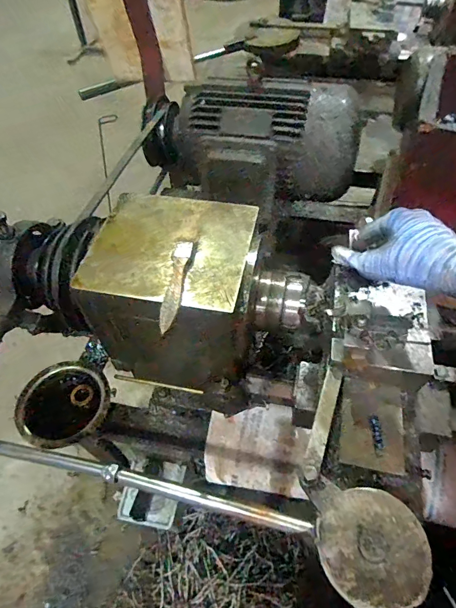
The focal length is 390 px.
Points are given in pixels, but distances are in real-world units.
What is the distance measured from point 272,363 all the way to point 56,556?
4.021 ft

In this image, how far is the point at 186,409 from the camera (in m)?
0.625

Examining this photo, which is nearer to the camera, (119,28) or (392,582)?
(392,582)

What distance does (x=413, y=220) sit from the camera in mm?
361

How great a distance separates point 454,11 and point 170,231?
1.102 metres

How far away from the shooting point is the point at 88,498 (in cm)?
123.5

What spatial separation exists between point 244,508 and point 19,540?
1.211 meters

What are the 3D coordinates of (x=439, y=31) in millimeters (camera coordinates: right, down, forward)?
(577, -741, 1053)

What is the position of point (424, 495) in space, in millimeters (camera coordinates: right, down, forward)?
(268, 261, 527)

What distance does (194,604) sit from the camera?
982 mm

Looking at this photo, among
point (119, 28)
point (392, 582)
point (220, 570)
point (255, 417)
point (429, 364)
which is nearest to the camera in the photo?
point (392, 582)

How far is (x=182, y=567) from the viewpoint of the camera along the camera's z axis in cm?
102.9

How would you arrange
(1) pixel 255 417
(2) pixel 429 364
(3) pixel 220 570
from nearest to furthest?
(2) pixel 429 364
(1) pixel 255 417
(3) pixel 220 570

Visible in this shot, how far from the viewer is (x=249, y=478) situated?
583mm

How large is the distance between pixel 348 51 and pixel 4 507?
179.3 cm

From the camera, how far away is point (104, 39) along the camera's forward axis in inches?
31.25

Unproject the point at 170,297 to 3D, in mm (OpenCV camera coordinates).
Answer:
(-56, -6, 372)

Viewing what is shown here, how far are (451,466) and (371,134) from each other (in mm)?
886

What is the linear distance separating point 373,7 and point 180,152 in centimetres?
78.4

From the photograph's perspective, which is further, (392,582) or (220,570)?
(220,570)

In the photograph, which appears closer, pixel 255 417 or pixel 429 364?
pixel 429 364

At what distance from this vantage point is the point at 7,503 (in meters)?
1.348

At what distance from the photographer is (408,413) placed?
0.454m
